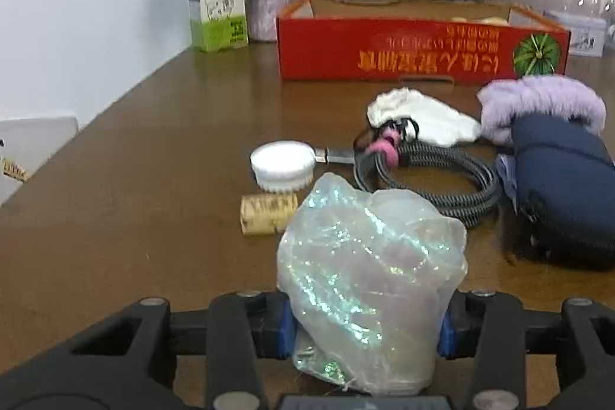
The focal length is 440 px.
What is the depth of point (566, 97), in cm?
30.4
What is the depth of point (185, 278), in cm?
19.6
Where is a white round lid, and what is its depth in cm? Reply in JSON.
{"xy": [283, 164], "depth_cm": 26.7}
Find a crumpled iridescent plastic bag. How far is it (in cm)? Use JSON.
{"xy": [370, 280], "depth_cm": 11.1}
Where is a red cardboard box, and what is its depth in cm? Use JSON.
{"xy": [423, 48], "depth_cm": 45.5}
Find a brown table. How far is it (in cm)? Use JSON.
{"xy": [133, 197], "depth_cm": 25.9}
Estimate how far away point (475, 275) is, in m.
0.20
